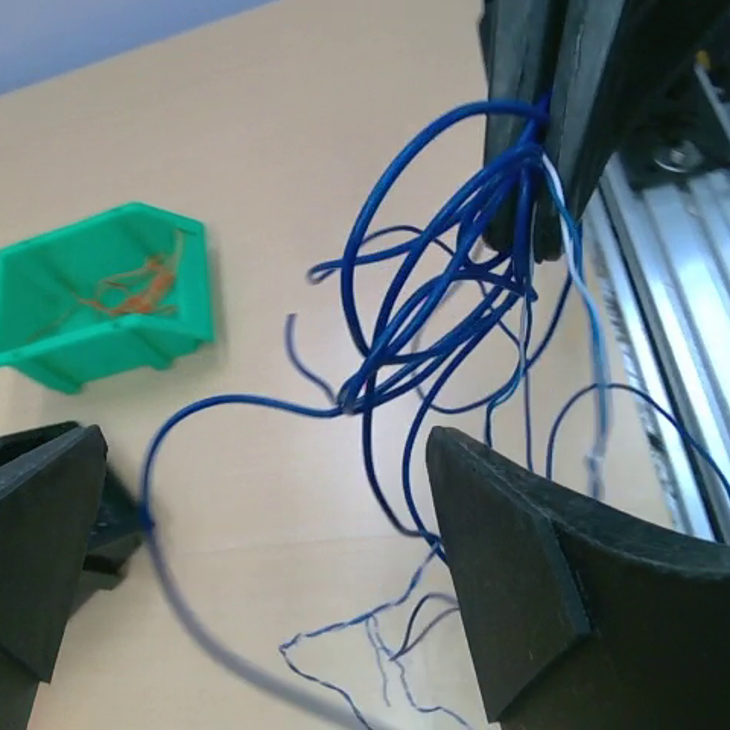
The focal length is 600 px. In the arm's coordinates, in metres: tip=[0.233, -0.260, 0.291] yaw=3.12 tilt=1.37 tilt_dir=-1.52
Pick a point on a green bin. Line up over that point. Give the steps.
Green bin: at (64, 342)
Where the gripper would land: (423, 577)
Gap right in the image ≈ -0.238 m
Gap up in the image ≈ 0.171 m
Image right, in the arm's axes = (cos(yaw), sin(yaw)) = (cos(3.12), sin(3.12)) = (-1.000, 0.022)
Image up, in the arm's axes = (-sin(yaw), cos(yaw)) = (-0.022, -1.000)
Move = gap right × image right + gap up × image up = -0.238 × (-1.000, 0.022) + 0.171 × (-0.022, -1.000) = (0.234, -0.176) m
Target = tip + move = (0.233, -0.260) + (0.234, -0.176) = (0.467, -0.436) m
Length of the move = √(0.234² + (-0.176)²) = 0.293 m
Lined up before moving (within 0.02 m)? 0.293 ≥ 0.02, so no
